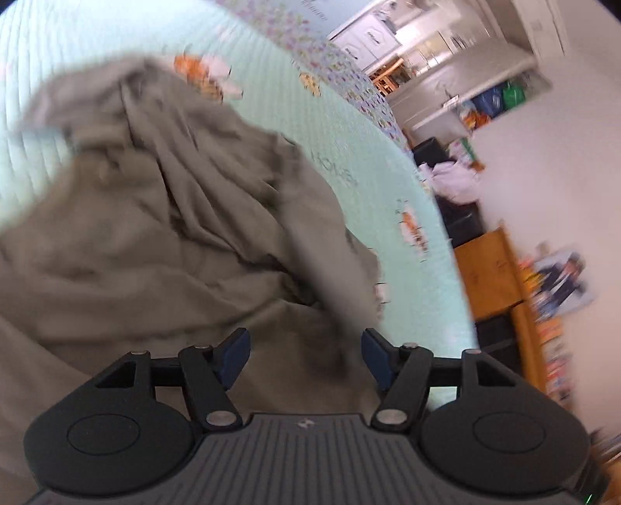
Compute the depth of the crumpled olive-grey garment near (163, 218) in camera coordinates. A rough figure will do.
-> 0.2 m.
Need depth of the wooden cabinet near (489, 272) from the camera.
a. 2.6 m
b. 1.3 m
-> b
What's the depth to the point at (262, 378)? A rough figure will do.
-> 0.2 m.
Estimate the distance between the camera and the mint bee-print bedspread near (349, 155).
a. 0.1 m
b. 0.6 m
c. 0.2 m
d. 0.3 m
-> b
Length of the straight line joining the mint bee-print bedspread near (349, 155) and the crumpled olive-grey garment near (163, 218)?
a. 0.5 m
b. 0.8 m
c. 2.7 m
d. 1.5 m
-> a
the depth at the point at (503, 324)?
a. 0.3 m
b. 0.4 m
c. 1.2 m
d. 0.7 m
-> c
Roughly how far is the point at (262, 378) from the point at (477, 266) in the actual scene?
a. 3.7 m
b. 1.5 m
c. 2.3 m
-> b
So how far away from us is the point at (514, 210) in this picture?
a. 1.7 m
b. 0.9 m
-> a
